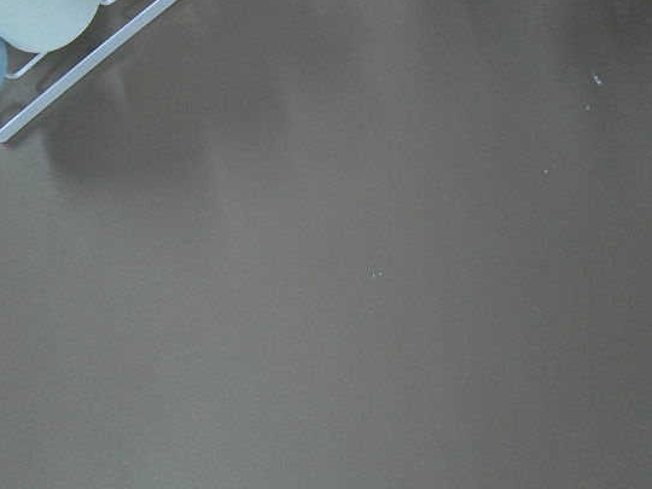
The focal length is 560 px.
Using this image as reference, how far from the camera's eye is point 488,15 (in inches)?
15.26

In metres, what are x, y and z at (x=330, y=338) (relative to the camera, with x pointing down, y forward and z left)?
(0.065, 0.388, -0.003)

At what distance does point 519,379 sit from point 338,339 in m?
0.123

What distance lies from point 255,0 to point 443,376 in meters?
0.294

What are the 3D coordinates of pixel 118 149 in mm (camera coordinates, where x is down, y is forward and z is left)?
(-69, 402, 150)

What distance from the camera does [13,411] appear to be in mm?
401

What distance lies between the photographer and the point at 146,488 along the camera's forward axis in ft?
1.290

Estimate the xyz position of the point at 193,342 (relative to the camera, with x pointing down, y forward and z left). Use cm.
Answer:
(6.9, 39.4, 9.3)

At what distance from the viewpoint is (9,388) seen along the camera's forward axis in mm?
402

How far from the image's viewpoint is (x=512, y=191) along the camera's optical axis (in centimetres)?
38.3

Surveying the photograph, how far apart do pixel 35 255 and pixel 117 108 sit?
0.123 m

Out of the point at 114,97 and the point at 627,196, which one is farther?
the point at 114,97

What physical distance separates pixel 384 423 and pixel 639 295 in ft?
0.617

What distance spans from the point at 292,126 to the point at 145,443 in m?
0.246

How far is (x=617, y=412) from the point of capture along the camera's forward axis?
375 mm

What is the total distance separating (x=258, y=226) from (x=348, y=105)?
0.346 ft

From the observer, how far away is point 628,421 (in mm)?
374

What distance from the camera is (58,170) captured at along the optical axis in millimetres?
404

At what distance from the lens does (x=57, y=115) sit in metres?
0.405
